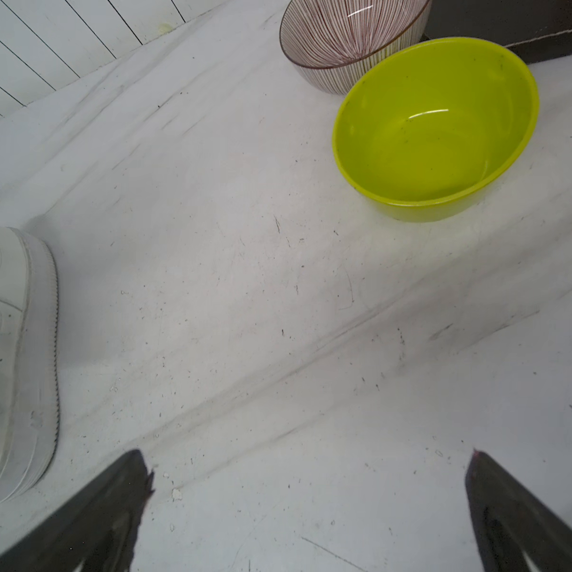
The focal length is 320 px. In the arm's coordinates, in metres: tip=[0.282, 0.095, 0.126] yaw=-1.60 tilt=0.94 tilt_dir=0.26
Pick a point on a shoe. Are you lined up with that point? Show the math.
Shoe: pixel (5, 347)
Going straight down, the gripper lands at: (376, 453)
Gap right in the image ≈ -0.314 m
Gap up in the image ≈ 0.074 m
Image right, in the arm's axes = (cos(yaw), sin(yaw)) = (cos(-1.60), sin(-1.60)) = (-0.029, -1.000)
Image up, in the arm's axes = (-sin(yaw), cos(yaw)) = (1.000, -0.029)
Move = gap right * image right + gap up * image up = -0.314 * (-0.029, -1.000) + 0.074 * (1.000, -0.029) = (0.083, 0.312) m
Target = tip + move = (0.282, 0.095) + (0.083, 0.312) = (0.365, 0.407) m
Length of the move = sqrt(0.083^2 + 0.312^2) = 0.323 m
Lined up (within 0.02 m)? 0.323 >= 0.02, so no
